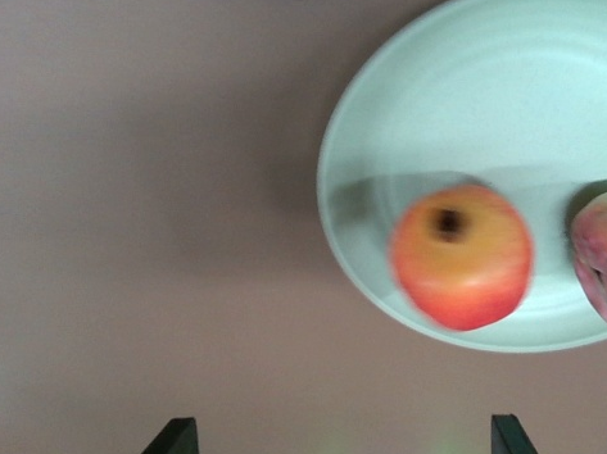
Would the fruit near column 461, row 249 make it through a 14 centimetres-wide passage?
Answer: yep
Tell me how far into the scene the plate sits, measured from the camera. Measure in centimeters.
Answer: 24.5
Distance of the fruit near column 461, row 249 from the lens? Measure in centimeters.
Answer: 24.1
